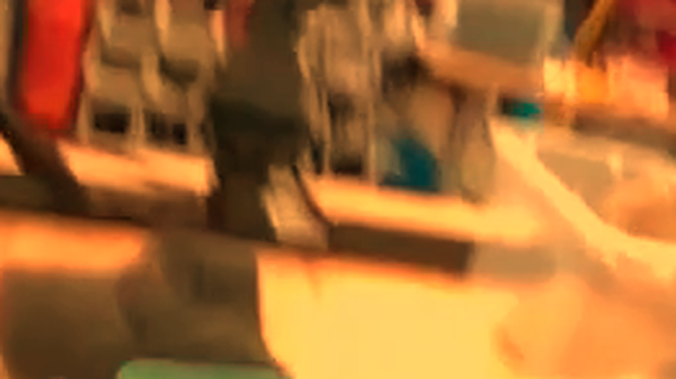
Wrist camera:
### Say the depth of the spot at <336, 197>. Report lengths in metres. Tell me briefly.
Somewhere near 0.87 m.

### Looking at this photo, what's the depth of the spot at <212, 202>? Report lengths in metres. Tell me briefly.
Depth: 0.72 m.

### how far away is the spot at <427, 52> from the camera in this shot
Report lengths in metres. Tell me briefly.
Estimated at 2.34 m.

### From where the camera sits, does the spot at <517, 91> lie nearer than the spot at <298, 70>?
no

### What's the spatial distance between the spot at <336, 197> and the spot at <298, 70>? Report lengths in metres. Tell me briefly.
0.21 m

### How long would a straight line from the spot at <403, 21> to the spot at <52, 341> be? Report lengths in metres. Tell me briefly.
It's about 1.95 m.

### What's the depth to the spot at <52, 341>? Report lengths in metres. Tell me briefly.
That's 0.49 m.

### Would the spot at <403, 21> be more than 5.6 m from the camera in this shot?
no

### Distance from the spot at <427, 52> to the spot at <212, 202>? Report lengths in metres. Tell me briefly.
Roughly 1.69 m.

